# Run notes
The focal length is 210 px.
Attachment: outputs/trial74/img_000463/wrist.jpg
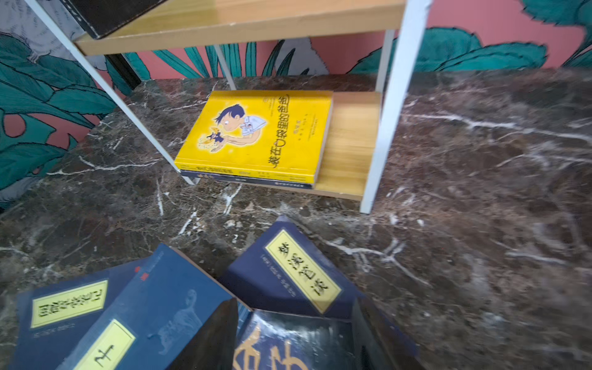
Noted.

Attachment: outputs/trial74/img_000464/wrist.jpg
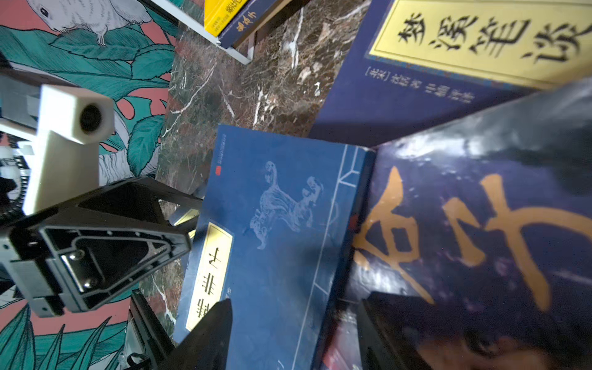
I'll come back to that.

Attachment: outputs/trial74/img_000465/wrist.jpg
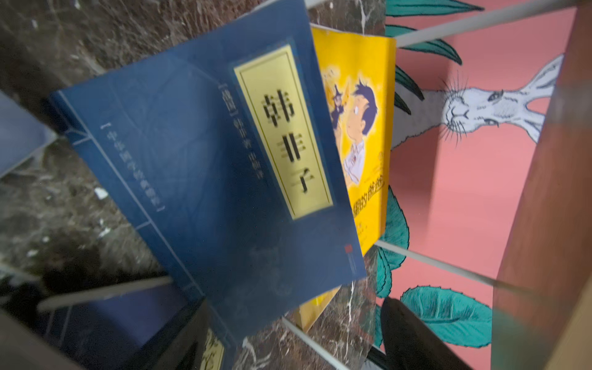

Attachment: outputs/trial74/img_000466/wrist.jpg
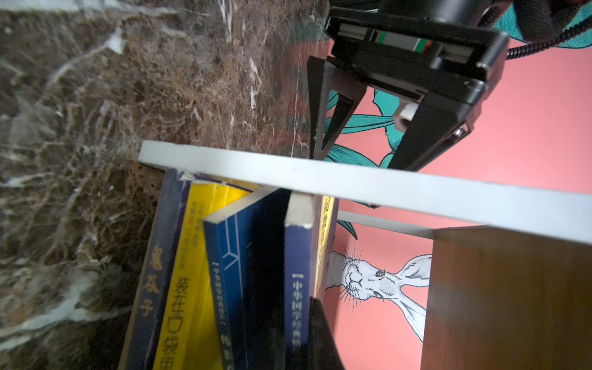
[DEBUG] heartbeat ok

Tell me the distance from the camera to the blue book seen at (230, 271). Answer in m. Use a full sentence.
From where the picture was taken, the blue book seen at (230, 271) is about 0.089 m away.
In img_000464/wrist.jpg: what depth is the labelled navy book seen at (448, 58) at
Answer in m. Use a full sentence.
The depth of the labelled navy book seen at (448, 58) is 0.098 m.
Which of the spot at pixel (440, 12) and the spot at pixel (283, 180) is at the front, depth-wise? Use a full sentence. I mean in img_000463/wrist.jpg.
Weighing the spot at pixel (440, 12) against the spot at pixel (283, 180) for camera distance, the nearer is the spot at pixel (283, 180).
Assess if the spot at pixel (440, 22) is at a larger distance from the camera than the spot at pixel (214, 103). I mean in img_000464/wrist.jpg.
Nope
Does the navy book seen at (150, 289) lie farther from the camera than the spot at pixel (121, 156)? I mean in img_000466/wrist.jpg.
Nope
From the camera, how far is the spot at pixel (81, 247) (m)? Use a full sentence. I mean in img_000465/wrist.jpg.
In camera coordinates, the spot at pixel (81, 247) has a depth of 0.117 m.
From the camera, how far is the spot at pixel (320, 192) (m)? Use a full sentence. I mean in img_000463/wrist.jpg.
The camera is separated from the spot at pixel (320, 192) by 0.267 m.
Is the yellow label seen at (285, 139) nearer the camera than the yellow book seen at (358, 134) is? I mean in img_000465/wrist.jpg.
Yep
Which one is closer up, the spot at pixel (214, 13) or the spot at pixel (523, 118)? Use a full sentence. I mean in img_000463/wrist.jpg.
Between the spot at pixel (214, 13) and the spot at pixel (523, 118), the one that comes first in depth is the spot at pixel (214, 13).
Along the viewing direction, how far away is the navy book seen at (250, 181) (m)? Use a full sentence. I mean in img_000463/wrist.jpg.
The distance between the lens and the navy book seen at (250, 181) is 0.285 m.
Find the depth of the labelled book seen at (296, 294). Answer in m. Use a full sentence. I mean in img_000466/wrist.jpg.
The camera is separated from the labelled book seen at (296, 294) by 0.063 m.
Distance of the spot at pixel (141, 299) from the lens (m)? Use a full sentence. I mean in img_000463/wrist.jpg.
The spot at pixel (141, 299) lies at roughly 0.211 m from the camera.
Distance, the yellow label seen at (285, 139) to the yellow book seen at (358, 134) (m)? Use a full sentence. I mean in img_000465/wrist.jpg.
The Euclidean distance from the yellow label seen at (285, 139) to the yellow book seen at (358, 134) measures 0.101 m.
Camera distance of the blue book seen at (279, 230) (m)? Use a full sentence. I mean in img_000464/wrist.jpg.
The distance from the camera to the blue book seen at (279, 230) comes out to 0.124 m.
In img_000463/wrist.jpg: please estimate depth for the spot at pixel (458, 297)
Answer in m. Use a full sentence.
The camera sees the spot at pixel (458, 297) at a depth of 0.209 m.
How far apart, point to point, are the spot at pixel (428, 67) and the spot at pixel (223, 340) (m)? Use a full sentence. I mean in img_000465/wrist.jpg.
The segment joining the spot at pixel (428, 67) and the spot at pixel (223, 340) has a length of 0.456 m.
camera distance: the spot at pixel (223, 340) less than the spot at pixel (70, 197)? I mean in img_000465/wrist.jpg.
Nope
